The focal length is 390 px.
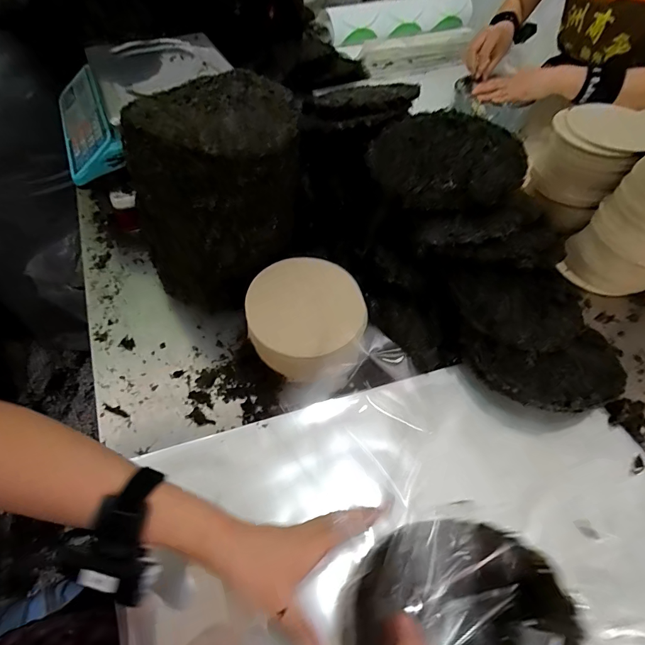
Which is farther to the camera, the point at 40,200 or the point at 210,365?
the point at 40,200

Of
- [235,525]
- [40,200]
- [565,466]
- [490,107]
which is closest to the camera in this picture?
[235,525]

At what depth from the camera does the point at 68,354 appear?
51.59 inches

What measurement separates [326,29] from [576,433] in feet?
4.365

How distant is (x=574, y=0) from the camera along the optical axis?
3.246 ft

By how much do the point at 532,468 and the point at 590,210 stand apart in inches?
17.98

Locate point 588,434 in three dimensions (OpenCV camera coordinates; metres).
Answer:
(0.325, 0.139, 0.489)

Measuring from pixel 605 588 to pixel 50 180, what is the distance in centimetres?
132.9

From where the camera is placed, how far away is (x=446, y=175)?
0.532 meters

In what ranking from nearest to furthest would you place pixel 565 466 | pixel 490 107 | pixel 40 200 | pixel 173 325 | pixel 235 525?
pixel 235 525 < pixel 565 466 < pixel 173 325 < pixel 490 107 < pixel 40 200

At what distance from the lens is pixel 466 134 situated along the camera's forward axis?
57.4 centimetres

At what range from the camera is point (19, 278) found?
1114mm

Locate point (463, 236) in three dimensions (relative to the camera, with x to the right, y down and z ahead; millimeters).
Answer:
(173, -104, 500)

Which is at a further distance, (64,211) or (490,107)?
(64,211)

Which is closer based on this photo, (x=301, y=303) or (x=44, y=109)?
(x=301, y=303)

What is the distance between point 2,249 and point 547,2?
5.302ft

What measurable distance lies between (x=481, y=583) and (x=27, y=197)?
4.235 feet

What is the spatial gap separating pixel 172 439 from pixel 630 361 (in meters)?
0.623

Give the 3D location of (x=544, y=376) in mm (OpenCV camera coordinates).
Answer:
(267, 67, 482)

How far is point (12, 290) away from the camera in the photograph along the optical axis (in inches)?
44.35

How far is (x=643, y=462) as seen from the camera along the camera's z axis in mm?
457

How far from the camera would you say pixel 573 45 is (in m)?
1.031

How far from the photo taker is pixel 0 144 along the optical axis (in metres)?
0.949
